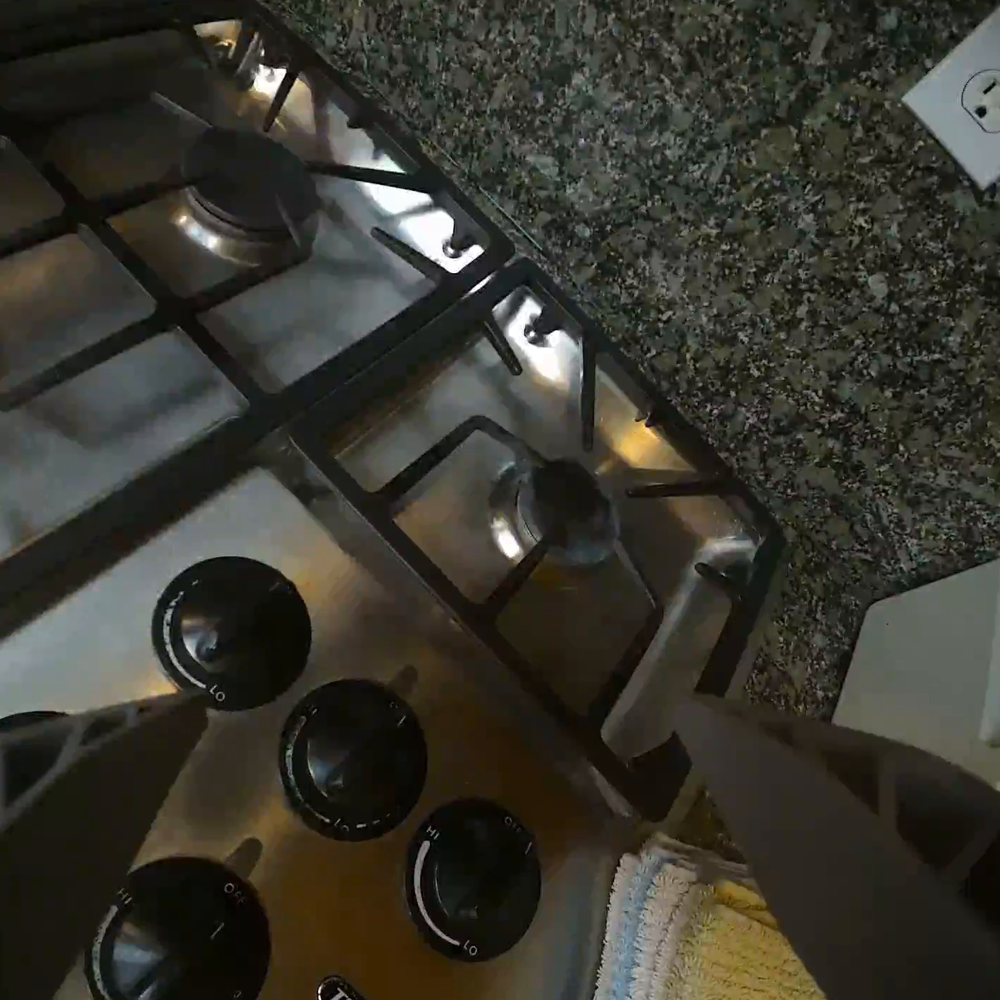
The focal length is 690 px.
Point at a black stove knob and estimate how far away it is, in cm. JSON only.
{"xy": [474, 867], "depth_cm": 28.3}
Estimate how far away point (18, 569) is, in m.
0.252
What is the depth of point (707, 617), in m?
0.425
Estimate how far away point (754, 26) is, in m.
0.358
